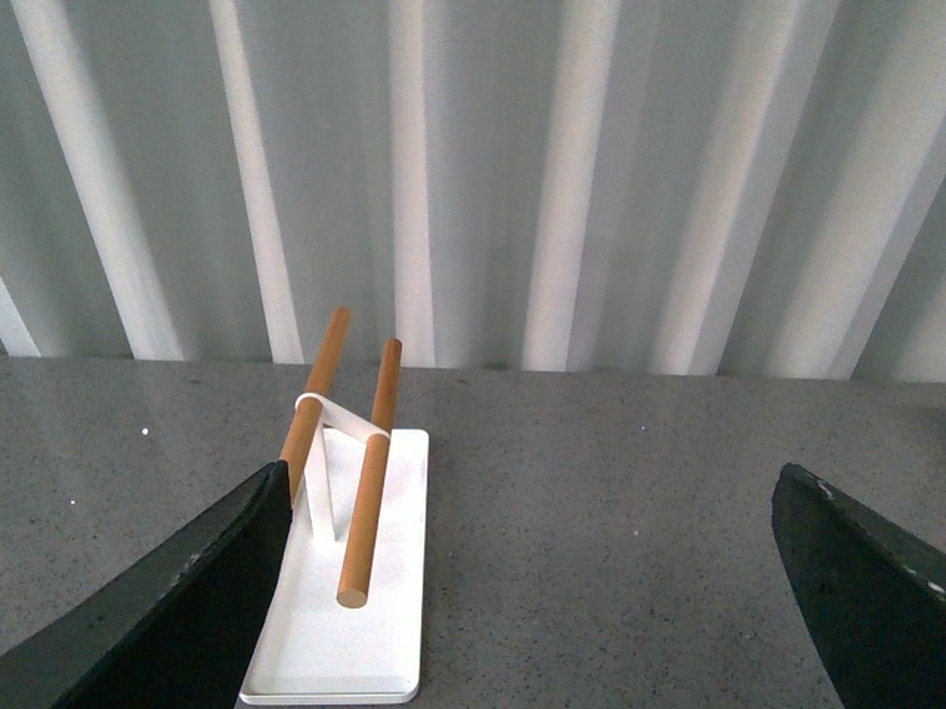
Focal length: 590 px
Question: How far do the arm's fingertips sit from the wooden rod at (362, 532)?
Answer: roughly 0.216 meters

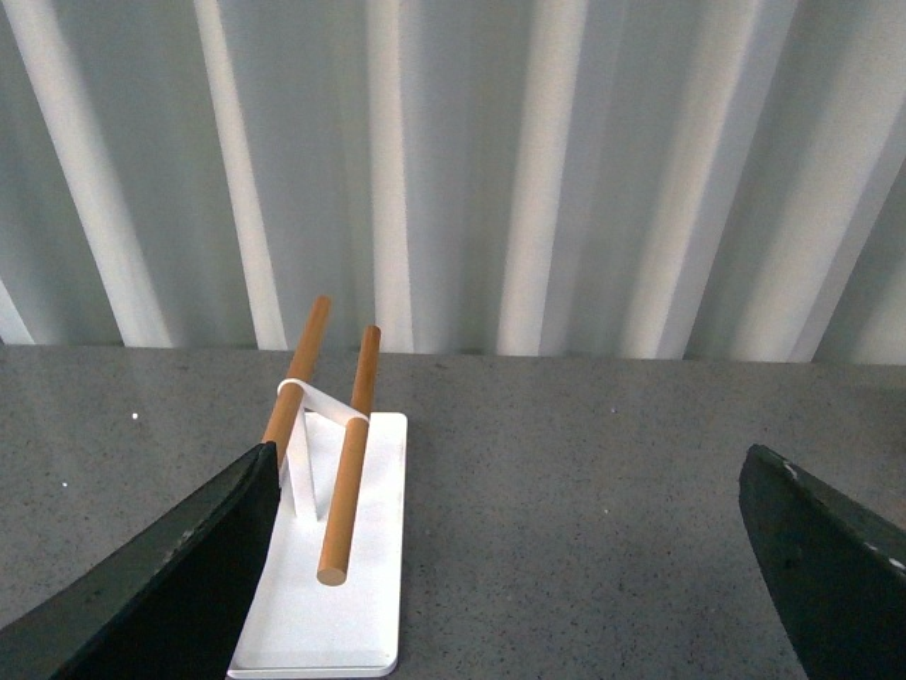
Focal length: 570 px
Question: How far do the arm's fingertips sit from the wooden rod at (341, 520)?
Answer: roughly 0.212 meters

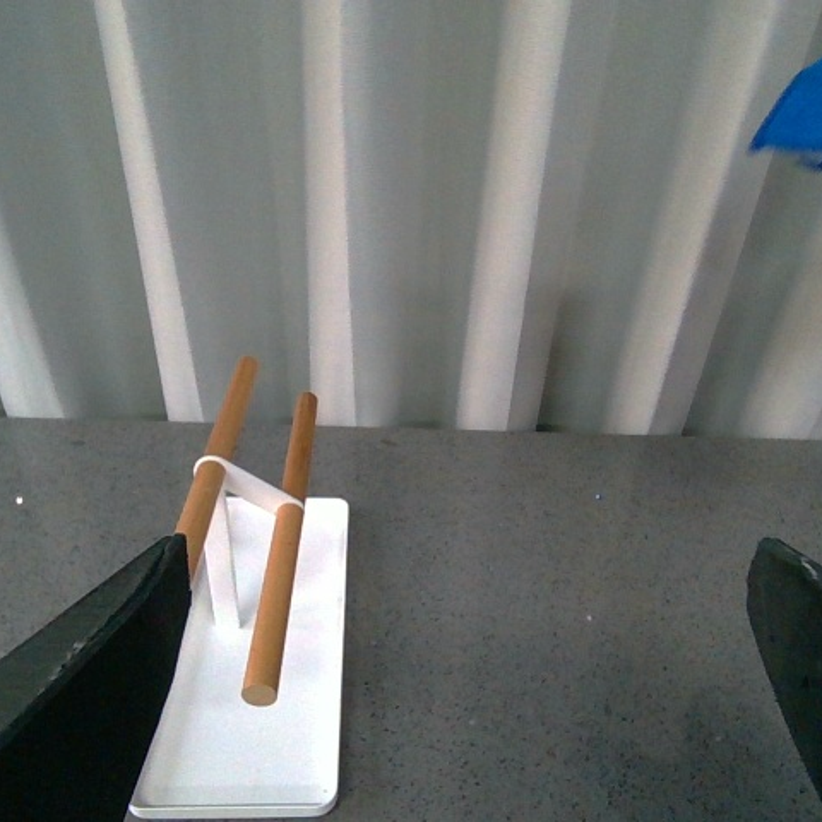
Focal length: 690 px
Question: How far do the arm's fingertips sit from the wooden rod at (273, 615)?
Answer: roughly 0.219 meters

